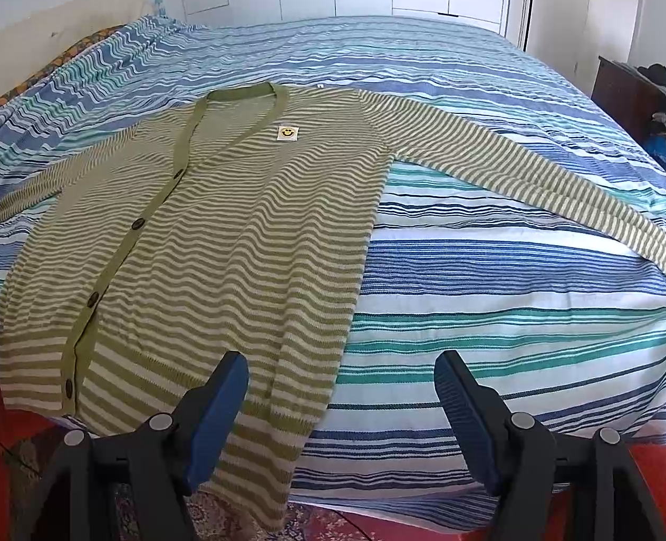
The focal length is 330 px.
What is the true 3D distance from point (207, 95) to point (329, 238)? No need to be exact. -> Roughly 47 centimetres.
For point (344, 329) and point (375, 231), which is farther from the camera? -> The more distant is point (375, 231).
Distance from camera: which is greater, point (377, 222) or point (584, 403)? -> That would be point (377, 222).
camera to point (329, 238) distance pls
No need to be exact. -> About 25 centimetres.
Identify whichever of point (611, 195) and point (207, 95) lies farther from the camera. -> I'd go with point (207, 95).
